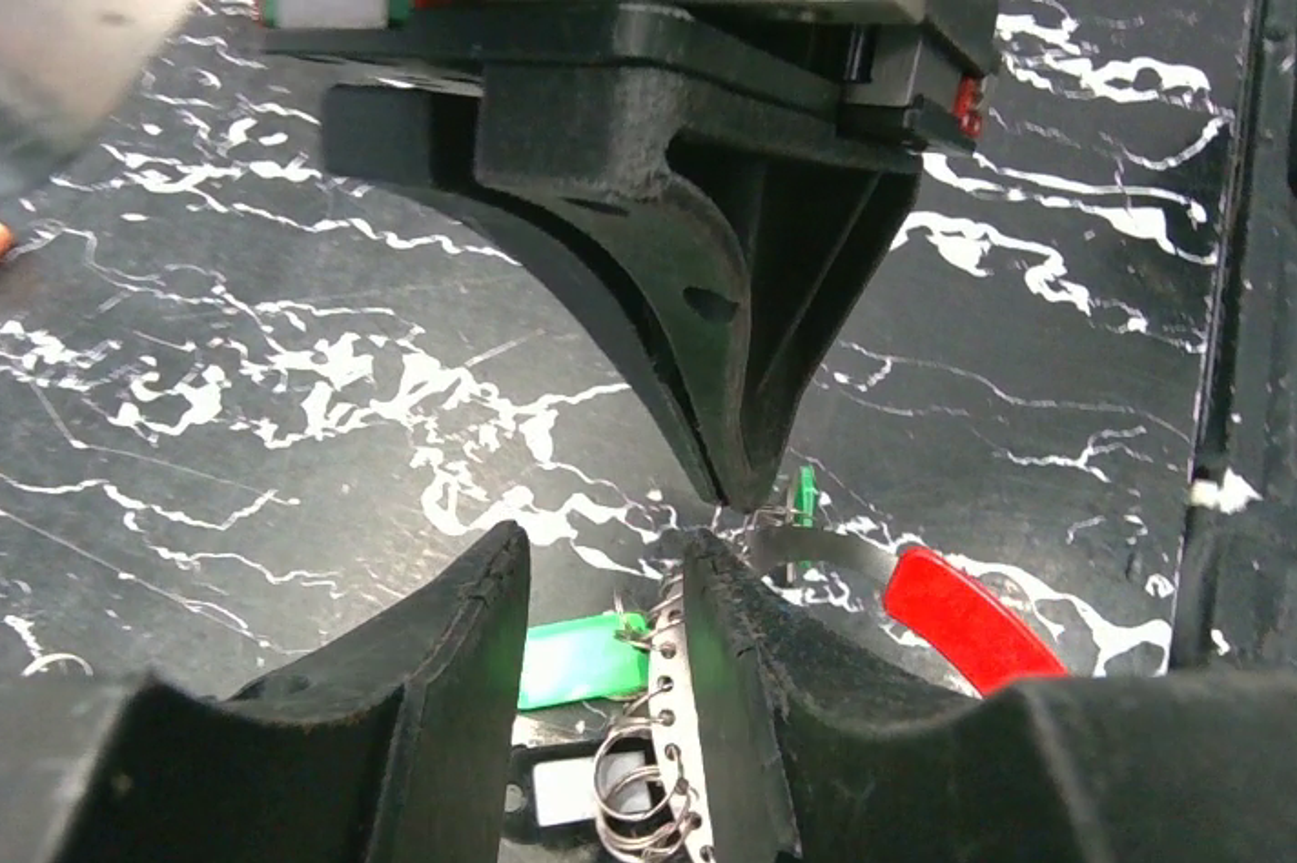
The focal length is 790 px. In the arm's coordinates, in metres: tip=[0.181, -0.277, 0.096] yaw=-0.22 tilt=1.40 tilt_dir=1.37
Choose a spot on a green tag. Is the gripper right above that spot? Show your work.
Green tag: at (583, 665)
Spot straight below the gripper: (637, 644)
Offset right in the picture ≈ -0.015 m
Offset up in the picture ≈ -0.004 m
Picture right, in the arm's axes = (cos(yaw), sin(yaw)) = (cos(-0.22), sin(-0.22)) = (0.976, -0.218)
Picture up, in the arm's axes = (-sin(yaw), cos(yaw)) = (0.218, 0.976)
Move = offset right × picture right + offset up × picture up = -0.015 × (0.976, -0.218) + (-0.004) × (0.218, 0.976) = (-0.016, -0.001) m
Goal = tip + move = (0.181, -0.277) + (-0.016, -0.001) = (0.165, -0.278) m
Distance to move = √((-0.016)² + (-0.001)²) = 0.016 m
Lined up (within 0.02 m)? 0.016 < 0.02, so yes
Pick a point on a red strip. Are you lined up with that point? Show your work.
Red strip: at (939, 601)
Spot straight below the gripper: (637, 644)
Offset right in the picture ≈ 0.069 m
Offset up in the picture ≈ -0.004 m
Picture right, in the arm's axes = (cos(yaw), sin(yaw)) = (cos(-0.22), sin(-0.22)) = (0.976, -0.218)
Picture up, in the arm's axes = (-sin(yaw), cos(yaw)) = (0.218, 0.976)
Move = offset right × picture right + offset up × picture up = 0.069 × (0.976, -0.218) + (-0.004) × (0.218, 0.976) = (0.066, -0.019) m
Goal = tip + move = (0.181, -0.277) + (0.066, -0.019) = (0.247, -0.296) m
Distance to move = √(0.066² + (-0.019)²) = 0.069 m
Lined up (within 0.02 m)? 0.069 ≥ 0.02, so no
